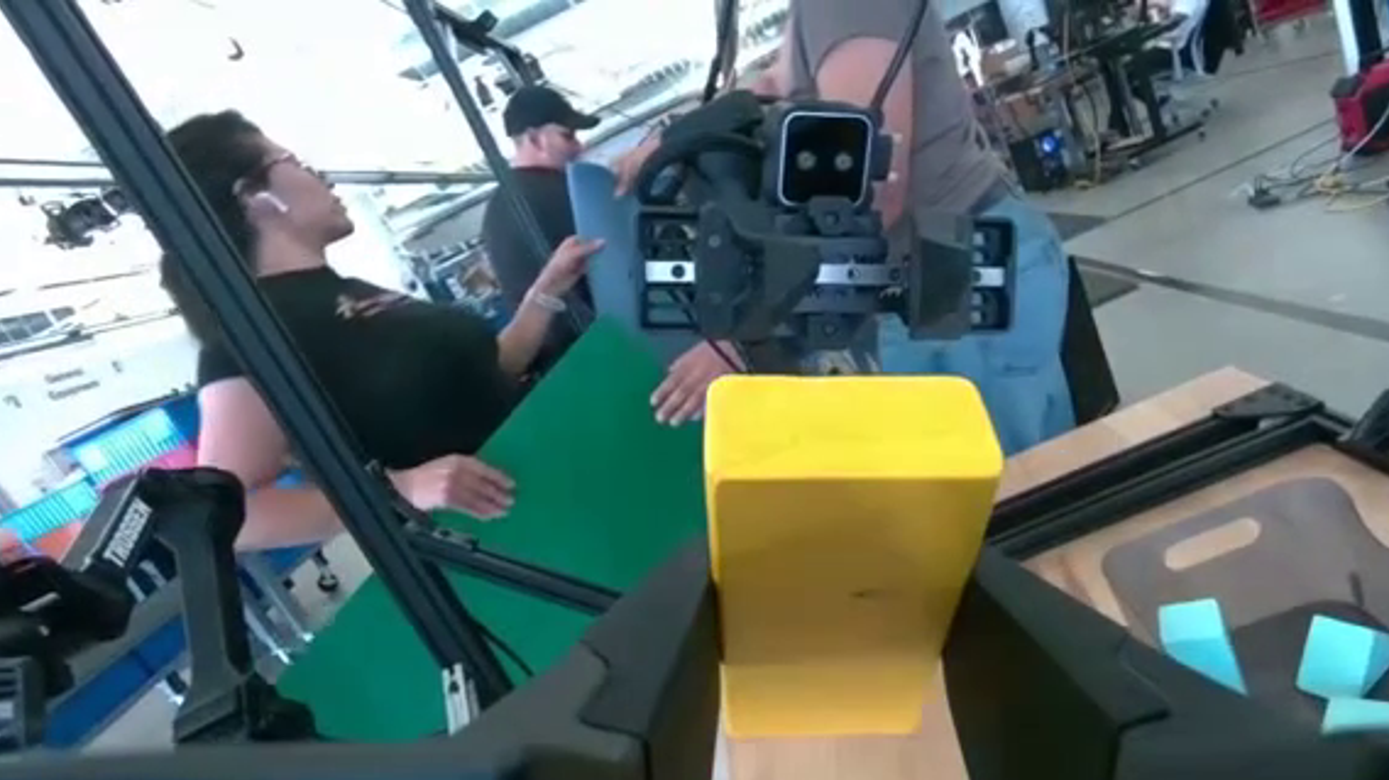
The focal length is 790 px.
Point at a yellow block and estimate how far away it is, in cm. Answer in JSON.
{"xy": [854, 463], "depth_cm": 7.7}
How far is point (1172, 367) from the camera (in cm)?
271.9
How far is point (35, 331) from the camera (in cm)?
379.6
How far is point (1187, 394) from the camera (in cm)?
75.9
